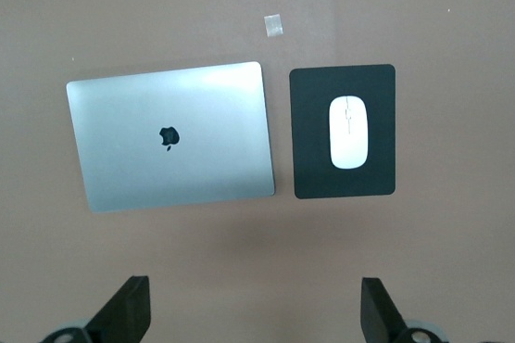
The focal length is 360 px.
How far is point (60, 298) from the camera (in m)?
0.62
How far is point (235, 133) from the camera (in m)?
0.56
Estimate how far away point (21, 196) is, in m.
0.59
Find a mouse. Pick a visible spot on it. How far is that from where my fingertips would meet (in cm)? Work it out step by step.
Where the fingertips would meet: at (256, 286), depth: about 16.4 cm
Mouse: at (348, 123), depth: about 56.4 cm
Ahead = object depth - fingertip depth = 56.4 - 16.4 = 40.0 cm
Right of the fingertips: about 12.0 cm
Down from the fingertips: about -10.4 cm
Straight-line distance = sqrt(ahead^2 + right^2 + down^2) = sqrt(40.0^2 + 12.0^2 + (-10.4)^2) = 43.0 cm
